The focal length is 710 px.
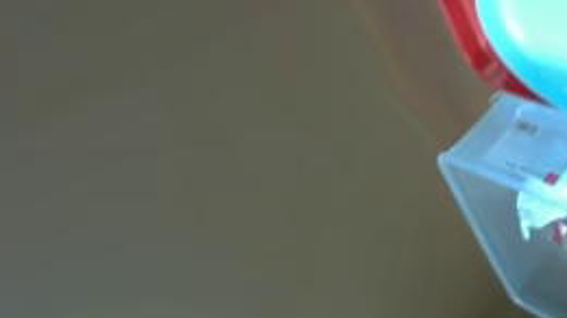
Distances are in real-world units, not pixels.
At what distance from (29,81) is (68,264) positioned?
6.64 inches

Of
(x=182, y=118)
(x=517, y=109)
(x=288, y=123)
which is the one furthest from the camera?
(x=288, y=123)

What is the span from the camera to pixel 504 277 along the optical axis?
0.805m

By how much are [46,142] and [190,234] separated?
0.171m

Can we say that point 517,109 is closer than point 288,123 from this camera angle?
Yes

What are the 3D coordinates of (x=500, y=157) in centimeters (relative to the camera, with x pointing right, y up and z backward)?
(19.6, 0.1, -61.7)

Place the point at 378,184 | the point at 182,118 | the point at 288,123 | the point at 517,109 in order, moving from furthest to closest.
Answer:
1. the point at 378,184
2. the point at 288,123
3. the point at 182,118
4. the point at 517,109

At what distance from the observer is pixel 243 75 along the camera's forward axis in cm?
72.9

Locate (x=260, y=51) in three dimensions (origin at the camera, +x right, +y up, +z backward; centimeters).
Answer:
(-1.8, 10.7, -73.4)

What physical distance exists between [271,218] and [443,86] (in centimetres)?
24.2

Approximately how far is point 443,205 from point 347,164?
7.59 inches

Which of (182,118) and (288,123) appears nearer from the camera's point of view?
(182,118)

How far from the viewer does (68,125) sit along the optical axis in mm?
647

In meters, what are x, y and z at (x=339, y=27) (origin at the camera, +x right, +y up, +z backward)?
(0.064, 0.143, -0.781)

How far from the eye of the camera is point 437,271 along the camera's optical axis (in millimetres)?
990

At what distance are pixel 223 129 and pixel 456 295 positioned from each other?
0.494 meters

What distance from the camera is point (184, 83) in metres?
0.697

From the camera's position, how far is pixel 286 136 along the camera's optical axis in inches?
30.75

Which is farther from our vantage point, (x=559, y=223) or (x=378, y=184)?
(x=378, y=184)

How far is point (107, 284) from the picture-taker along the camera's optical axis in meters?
0.707

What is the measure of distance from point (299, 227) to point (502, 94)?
287 mm

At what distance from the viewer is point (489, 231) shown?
75.7 centimetres

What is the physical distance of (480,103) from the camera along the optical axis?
0.743 meters
